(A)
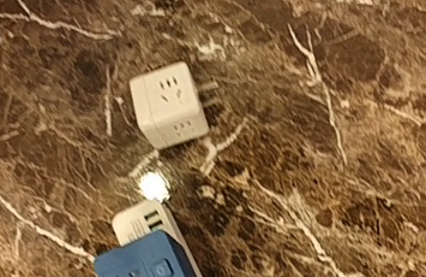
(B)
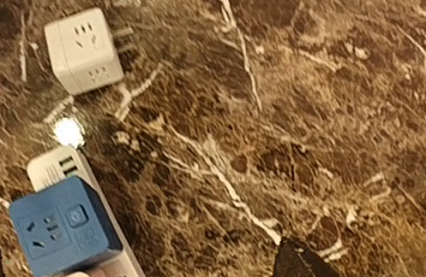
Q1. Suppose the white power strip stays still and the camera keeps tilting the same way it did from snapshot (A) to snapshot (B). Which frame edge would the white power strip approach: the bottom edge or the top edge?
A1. The top edge.

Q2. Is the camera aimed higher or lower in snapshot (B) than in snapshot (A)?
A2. Lower.

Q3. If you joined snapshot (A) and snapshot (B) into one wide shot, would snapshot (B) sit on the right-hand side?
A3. Yes.

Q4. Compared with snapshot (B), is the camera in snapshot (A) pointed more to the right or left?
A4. Left.

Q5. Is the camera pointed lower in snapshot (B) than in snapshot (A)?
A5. Yes.

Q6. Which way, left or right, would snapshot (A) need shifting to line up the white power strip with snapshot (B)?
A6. Left.

